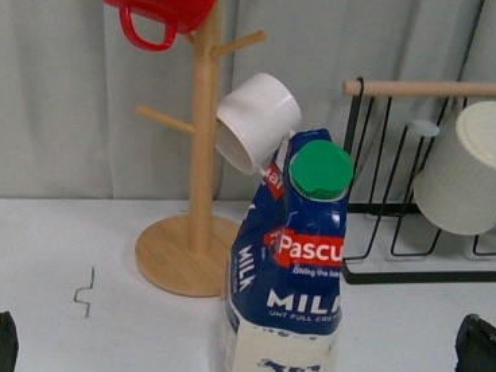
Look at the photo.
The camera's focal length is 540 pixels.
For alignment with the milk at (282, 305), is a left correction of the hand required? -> No
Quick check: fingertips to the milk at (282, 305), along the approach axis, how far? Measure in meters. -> Around 0.15 m
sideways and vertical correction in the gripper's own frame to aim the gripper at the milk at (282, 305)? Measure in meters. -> Right: 0.05 m, down: 0.12 m
